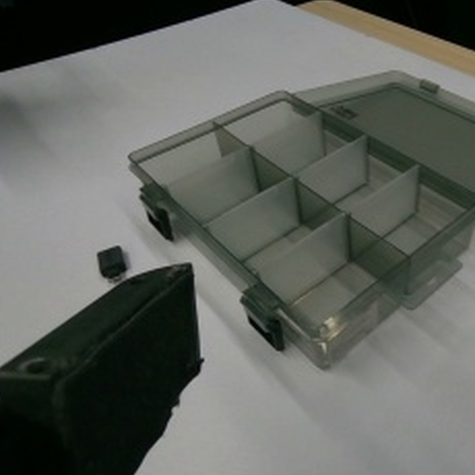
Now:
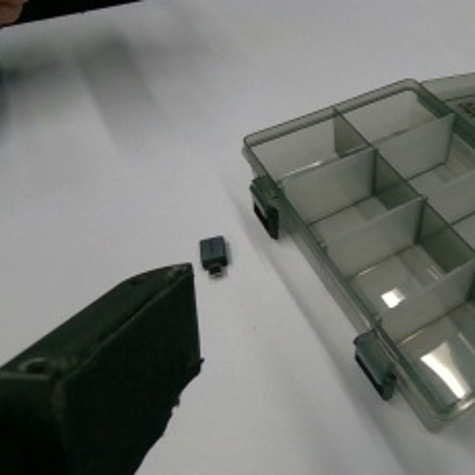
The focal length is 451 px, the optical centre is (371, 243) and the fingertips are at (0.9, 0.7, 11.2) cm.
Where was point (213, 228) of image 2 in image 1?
[109, 241]
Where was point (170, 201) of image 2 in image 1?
[66, 226]
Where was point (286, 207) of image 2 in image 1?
[173, 206]
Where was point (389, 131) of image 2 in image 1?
[267, 135]
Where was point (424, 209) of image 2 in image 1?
[298, 188]
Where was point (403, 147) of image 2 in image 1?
[278, 144]
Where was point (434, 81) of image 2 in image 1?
[307, 92]
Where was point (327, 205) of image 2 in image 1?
[216, 204]
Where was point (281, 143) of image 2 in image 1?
[167, 157]
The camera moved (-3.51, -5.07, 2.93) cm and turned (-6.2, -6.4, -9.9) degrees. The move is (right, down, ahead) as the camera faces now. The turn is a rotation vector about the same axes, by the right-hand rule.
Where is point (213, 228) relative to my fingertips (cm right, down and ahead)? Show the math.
Match in image 1: (109, 241)
Lens distortion: small
Without the rotation = (109, 241) rotated by (6.2, 6.4, 9.9) degrees = (178, 155)
Shift in y = 155 - 228 = -73 px
Pixels from centre = 155 - 243 = -88 px
Depth = (focal length * move down - pixels from centre * move ahead) / shift = (451 * (-5.07) - (-88) * 2.93) / (-73) = (-2286.57 - (-257.84)) / (-73) = -2028.73 / (-73) = 27.8 cm
Right of the camera = (x - centre x) * depth / focal length = (213 - 371) * 27.8 / 451 = -9.7 cm
Down from the camera = (y - centre y) * depth / focal length = (228 - 243) * 27.8 / 451 = -0.9 cm
From the fingertips = (right, down, depth) - fingertips = (-9.7, -0.9, 27.8) - (0.9, 0.7, 11.2) = (-10.6, -1.6, 16.6) cm
Is that point where the fingertips would close? no
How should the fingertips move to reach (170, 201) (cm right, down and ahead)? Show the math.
Match in image 1: (66, 226)
Lens distortion: small
Without the rotation = (66, 226) rotated by (6.2, 6.4, 9.9) degrees = (141, 134)
Shift in y = 134 - 201 = -67 px
Pixels from centre = 134 - 243 = -109 px
Depth = (focal length * move down - pixels from centre * move ahead) / shift = (451 * (-5.07) - (-109) * 2.93) / (-67) = (-2286.57 - (-319.37)) / (-67) = -1967.2 / (-67) = 29.4 cm
Right of the camera = (x - centre x) * depth / focal length = (170 - 371) * 29.4 / 451 = -13.1 cm
Down from the camera = (y - centre y) * depth / focal length = (201 - 243) * 29.4 / 451 = -2.7 cm
From the fingertips = (right, down, depth) - fingertips = (-13.1, -2.7, 29.4) - (0.9, 0.7, 11.2) = (-14.0, -3.4, 18.2) cm
Is that point where the fingertips would close? no
